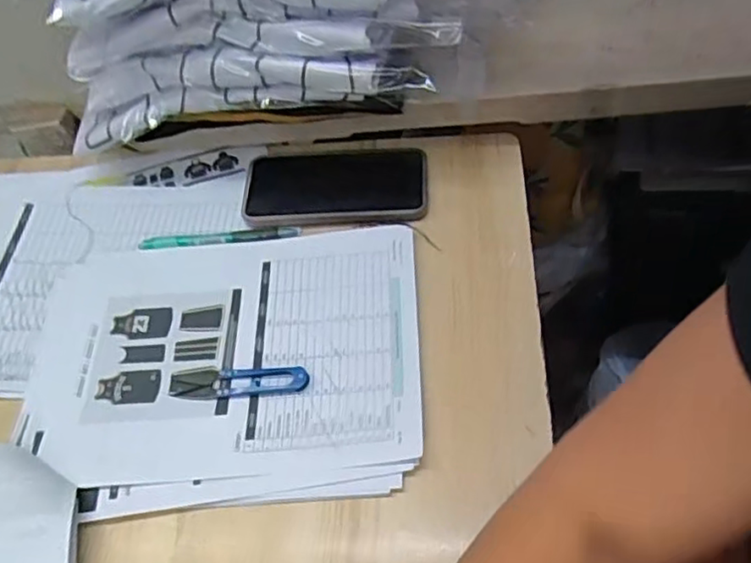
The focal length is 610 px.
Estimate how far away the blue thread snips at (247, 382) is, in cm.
46.3
